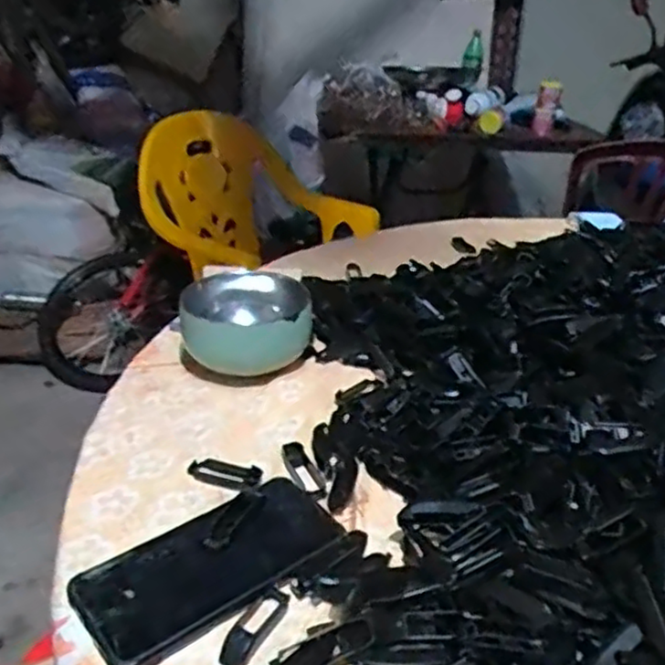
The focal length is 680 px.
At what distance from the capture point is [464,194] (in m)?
2.602

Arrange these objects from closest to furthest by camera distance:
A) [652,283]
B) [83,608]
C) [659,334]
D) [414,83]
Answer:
[83,608] < [659,334] < [652,283] < [414,83]

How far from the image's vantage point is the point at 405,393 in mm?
585

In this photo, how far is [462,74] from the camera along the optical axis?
2.232 meters

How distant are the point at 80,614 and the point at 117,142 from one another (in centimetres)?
221.6

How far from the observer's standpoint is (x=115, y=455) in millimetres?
530

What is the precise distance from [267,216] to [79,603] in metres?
1.844

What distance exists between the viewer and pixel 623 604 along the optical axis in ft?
1.174

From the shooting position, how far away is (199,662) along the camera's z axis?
14.91 inches

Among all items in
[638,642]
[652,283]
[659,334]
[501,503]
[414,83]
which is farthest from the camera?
[414,83]

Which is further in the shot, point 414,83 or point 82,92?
point 82,92

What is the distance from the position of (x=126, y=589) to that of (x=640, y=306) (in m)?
0.424

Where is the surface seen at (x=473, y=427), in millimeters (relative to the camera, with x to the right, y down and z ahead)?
(105, 70, 510)

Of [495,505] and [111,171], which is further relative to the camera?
[111,171]

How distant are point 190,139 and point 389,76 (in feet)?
2.270

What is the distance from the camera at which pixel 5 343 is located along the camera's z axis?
2.127m

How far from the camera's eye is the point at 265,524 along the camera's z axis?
454 millimetres

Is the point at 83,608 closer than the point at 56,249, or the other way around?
the point at 83,608

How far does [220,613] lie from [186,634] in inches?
0.92

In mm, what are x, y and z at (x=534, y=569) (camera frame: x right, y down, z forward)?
(109, 128, 373)

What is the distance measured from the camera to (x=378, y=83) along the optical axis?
210.3cm

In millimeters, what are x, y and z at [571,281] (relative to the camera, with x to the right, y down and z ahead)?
(218, -46, 626)

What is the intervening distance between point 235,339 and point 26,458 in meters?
1.419
